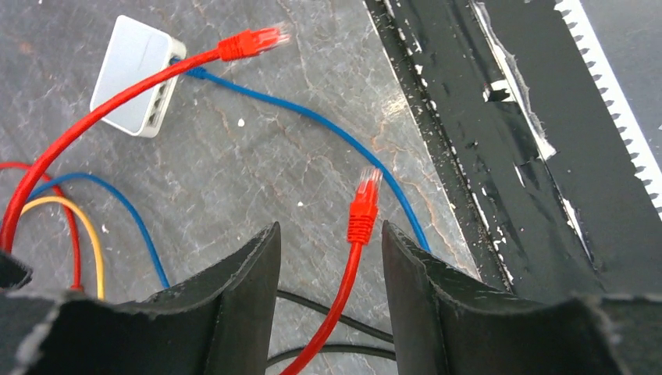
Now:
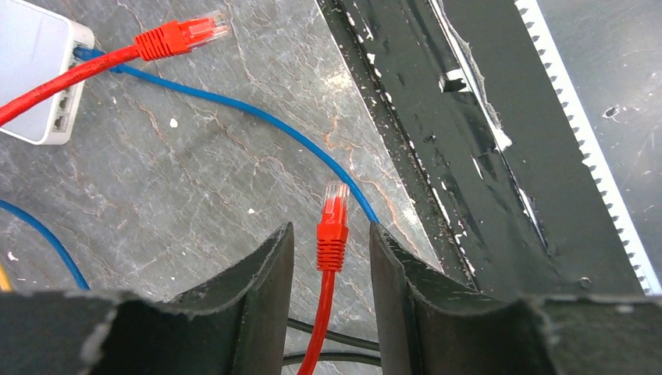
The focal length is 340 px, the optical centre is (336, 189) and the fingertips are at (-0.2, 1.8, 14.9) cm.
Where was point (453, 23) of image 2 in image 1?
[499, 37]
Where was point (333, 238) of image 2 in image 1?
[363, 214]
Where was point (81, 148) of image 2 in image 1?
[166, 141]
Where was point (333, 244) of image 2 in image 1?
[362, 219]
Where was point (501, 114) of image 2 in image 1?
[545, 123]
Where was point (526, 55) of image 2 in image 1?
[574, 67]
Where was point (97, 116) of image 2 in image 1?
[181, 114]
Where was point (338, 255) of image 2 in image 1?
[366, 230]
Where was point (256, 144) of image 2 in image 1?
[309, 143]
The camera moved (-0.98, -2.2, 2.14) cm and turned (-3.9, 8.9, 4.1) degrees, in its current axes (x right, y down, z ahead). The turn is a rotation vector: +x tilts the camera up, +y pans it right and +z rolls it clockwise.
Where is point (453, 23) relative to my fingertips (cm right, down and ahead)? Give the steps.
Same point in image 1: (499, 37)
Lens distortion: small
With the camera's turn undone = (499, 37) rotated by (3.9, -8.9, -4.1) degrees = (431, 9)
Disparity in x = 431 - 453 = -22 px
Pixels from centre = 431 - 336 = 95 px
Depth = (focal length * move right - pixels from centre * move ahead) / disparity = (340 * (-0.98) - 95 * 2.14) / (-22) = (-333.2 - 203.3) / (-22) = -536.5 / (-22) = 24.4 cm
Right of the camera = (x - centre x) * depth / focal length = (453 - 336) * 24.4 / 340 = 8.4 cm
Down from the camera = (y - centre y) * depth / focal length = (23 - 189) * 24.4 / 340 = -11.9 cm
Offset = (right, down, depth) - fingertips = (8.4, -11.9, 24.4) - (-0.2, 1.8, 14.9) = (8.6, -13.7, 9.5) cm
Between the fingers? no
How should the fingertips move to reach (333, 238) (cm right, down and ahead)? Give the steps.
Same point in image 1: (363, 214)
Lens distortion: small
With the camera's turn undone = (363, 214) rotated by (3.9, -8.9, -4.1) degrees = (311, 191)
Disparity in y = 191 - 238 = -47 px
Pixels from centre = 191 - 189 = 2 px
Depth = (focal length * move down - pixels from centre * move ahead) / disparity = (340 * (-2.2) - 2 * 2.14) / (-47) = (-748 - 4.28) / (-47) = -752.28 / (-47) = 16.0 cm
Right of the camera = (x - centre x) * depth / focal length = (333 - 336) * 16.0 / 340 = -0.1 cm
Down from the camera = (y - centre y) * depth / focal length = (238 - 189) * 16.0 / 340 = 2.3 cm
Offset = (right, down, depth) - fingertips = (-0.1, 2.3, 16.0) - (-0.2, 1.8, 14.9) = (0.1, 0.5, 1.1) cm
Between the fingers? maybe
